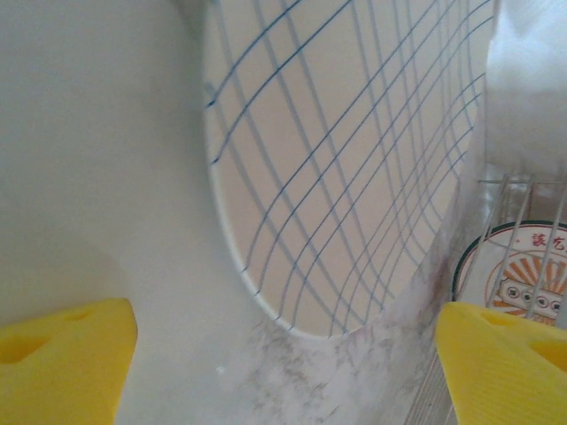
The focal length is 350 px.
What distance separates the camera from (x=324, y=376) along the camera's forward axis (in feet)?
0.684

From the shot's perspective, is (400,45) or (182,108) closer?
(182,108)

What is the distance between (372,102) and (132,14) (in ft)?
0.393

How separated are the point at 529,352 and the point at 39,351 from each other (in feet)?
0.307

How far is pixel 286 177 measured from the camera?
13.4 cm

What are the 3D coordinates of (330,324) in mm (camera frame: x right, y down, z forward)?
(23, 55, 168)

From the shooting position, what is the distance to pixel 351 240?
18.5 cm

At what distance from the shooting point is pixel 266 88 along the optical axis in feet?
0.374

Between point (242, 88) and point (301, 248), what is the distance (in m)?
0.074

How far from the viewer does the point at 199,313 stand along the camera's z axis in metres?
0.117

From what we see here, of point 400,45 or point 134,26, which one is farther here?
point 400,45

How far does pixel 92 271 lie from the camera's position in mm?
85

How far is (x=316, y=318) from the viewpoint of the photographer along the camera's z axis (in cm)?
15.8

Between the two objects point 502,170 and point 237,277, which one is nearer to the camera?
point 237,277

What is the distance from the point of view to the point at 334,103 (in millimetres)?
144

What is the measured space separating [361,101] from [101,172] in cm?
11.9

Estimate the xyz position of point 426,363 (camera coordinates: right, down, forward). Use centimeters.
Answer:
(18.3, 19.4, 43.6)
